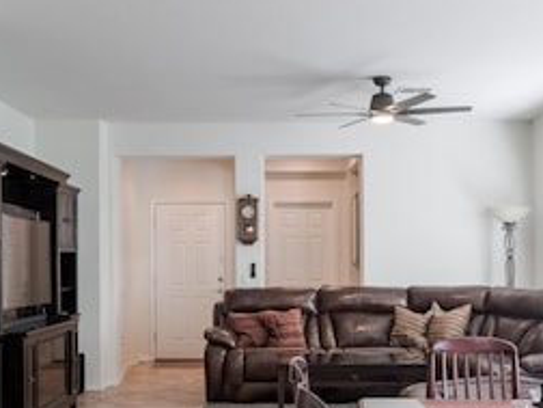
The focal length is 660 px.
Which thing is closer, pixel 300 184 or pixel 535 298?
pixel 535 298

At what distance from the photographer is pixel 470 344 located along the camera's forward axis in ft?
9.98

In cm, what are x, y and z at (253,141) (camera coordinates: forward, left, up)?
(698, 20, 65)

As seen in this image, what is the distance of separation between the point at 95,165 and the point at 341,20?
349cm

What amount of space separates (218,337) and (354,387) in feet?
4.34

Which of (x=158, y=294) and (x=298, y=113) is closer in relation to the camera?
(x=298, y=113)

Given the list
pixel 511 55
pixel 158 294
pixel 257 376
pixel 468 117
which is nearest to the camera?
pixel 511 55

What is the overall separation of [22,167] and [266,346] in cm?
268

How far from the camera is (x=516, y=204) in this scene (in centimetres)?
698

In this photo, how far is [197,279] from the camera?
8261 millimetres

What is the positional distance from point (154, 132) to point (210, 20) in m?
3.14

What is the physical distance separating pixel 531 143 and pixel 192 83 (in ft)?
12.4

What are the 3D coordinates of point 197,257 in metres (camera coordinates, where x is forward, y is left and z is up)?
(8.26, 0.95, -0.69)

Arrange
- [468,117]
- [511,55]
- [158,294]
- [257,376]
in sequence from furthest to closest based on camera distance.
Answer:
[158,294] → [468,117] → [257,376] → [511,55]

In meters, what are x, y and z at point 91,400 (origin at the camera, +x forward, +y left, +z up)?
(6.07, 1.71, -1.86)

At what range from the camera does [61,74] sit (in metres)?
4.99

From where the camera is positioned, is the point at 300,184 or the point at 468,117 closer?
the point at 468,117

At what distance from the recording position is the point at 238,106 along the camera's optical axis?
6.24 meters

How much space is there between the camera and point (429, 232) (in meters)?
6.99

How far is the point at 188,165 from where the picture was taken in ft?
27.4

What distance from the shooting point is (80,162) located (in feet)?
21.7

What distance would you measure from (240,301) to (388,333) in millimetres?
1497

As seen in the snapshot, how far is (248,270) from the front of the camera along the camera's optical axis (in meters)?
7.09
